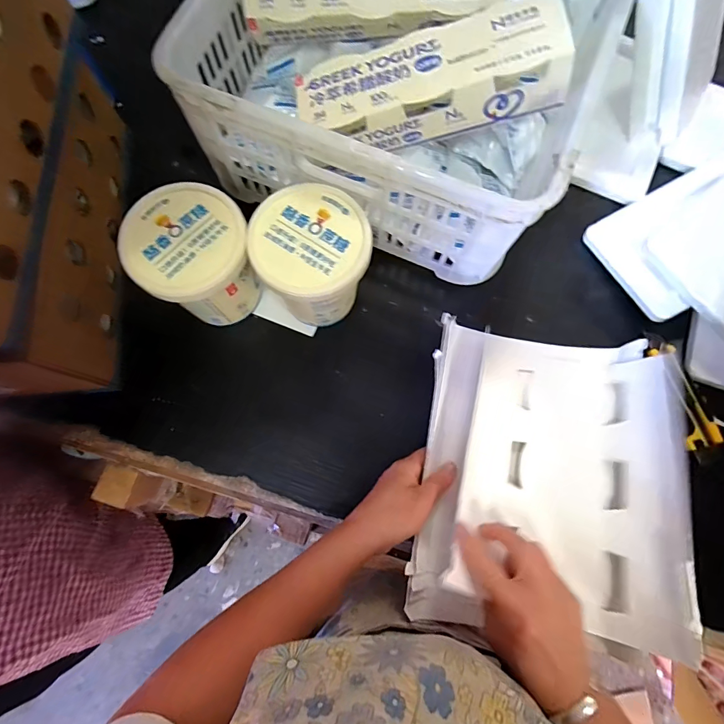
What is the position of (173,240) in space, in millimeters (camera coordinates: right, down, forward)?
(-180, -116, 379)

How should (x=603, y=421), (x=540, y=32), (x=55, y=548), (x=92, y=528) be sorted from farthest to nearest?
(x=92, y=528)
(x=55, y=548)
(x=603, y=421)
(x=540, y=32)

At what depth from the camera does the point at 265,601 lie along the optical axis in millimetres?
341

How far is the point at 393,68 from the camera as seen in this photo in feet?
1.350

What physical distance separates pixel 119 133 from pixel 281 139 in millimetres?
266

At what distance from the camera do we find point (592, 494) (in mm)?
424

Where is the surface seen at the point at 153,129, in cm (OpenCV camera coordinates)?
(-36.2, -40.5, 68.6)

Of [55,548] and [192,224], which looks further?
[55,548]

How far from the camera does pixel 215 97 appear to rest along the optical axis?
357 millimetres

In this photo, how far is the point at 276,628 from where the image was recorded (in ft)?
1.089

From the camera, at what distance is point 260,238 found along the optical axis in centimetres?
37.7

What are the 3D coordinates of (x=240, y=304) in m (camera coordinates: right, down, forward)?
(-0.138, -0.066, 0.455)

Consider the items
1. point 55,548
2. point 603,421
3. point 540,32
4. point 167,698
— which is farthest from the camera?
point 55,548

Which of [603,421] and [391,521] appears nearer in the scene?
[391,521]

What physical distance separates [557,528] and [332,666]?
0.868ft

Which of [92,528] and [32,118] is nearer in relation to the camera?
[32,118]

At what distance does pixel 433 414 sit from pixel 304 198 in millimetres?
261

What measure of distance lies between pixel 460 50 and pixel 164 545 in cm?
86.9

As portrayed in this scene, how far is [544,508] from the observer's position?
0.426 metres

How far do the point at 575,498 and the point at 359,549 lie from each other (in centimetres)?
23.3

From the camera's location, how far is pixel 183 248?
0.375m

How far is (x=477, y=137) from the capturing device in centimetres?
50.9

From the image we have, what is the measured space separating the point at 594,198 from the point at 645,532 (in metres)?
0.417
